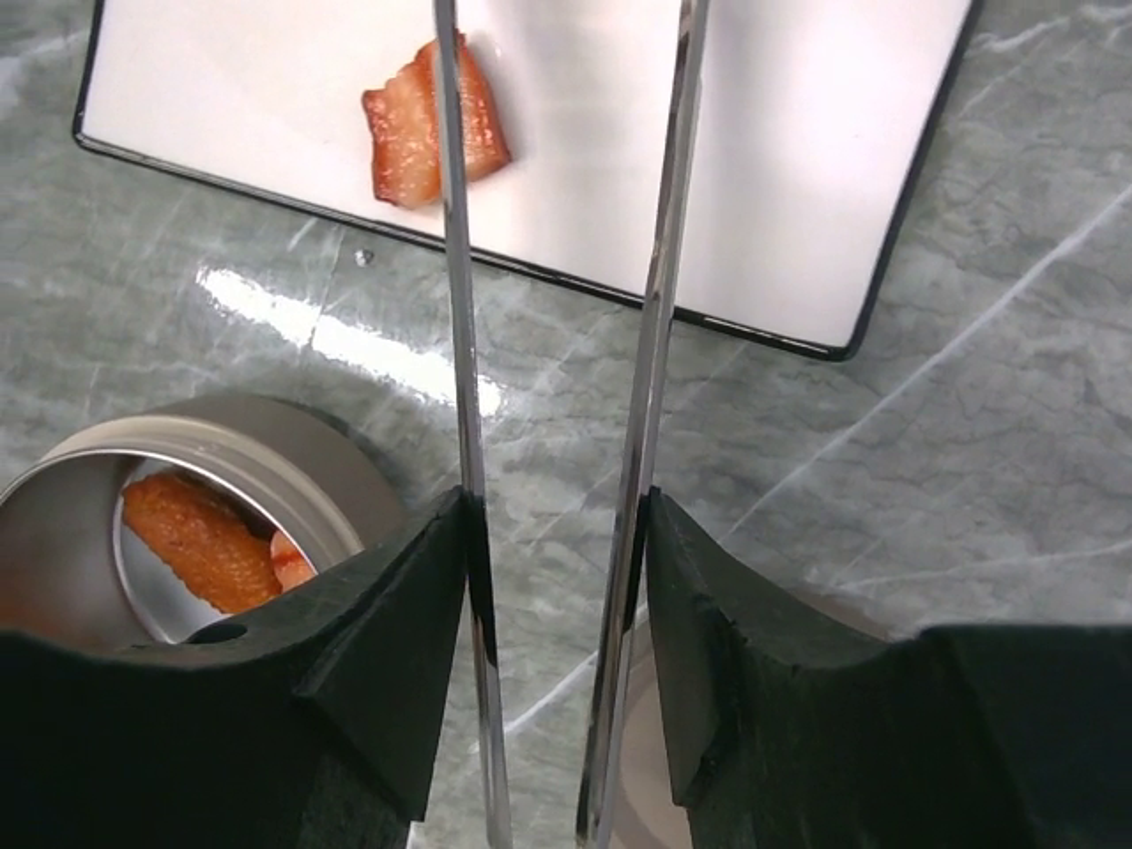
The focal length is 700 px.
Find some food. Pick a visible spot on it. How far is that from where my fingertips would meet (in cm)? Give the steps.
Where the fingertips would meet: at (554, 507), depth: about 14.9 cm
Food: at (230, 566), depth: about 21.3 cm
Forward = object depth - fingertip depth = 21.3 - 14.9 = 6.4 cm
Right of the fingertips: about -10.2 cm
Down from the fingertips: about 2.7 cm
Total distance = sqrt(forward^2 + right^2 + down^2) = sqrt(6.4^2 + (-10.2)^2 + 2.7^2) = 12.3 cm
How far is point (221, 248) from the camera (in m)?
0.21
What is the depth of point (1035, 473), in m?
0.20
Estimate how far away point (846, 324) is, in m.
0.17
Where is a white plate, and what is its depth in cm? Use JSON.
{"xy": [234, 92], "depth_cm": 18.3}
